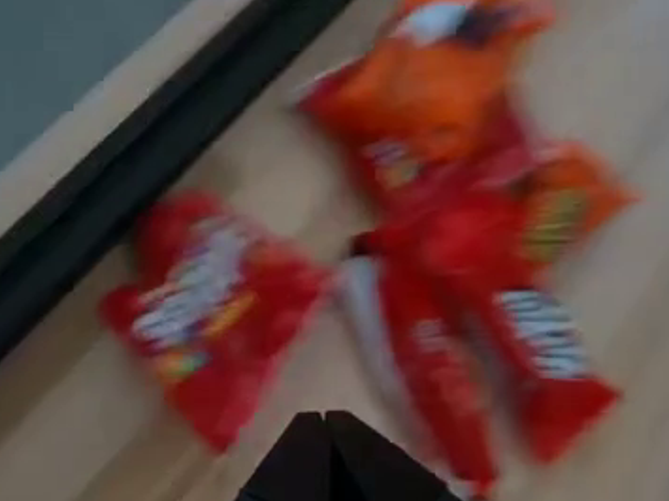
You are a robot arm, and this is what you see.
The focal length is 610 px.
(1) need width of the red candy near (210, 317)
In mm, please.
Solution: 45
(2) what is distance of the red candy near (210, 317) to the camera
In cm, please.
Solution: 16.5
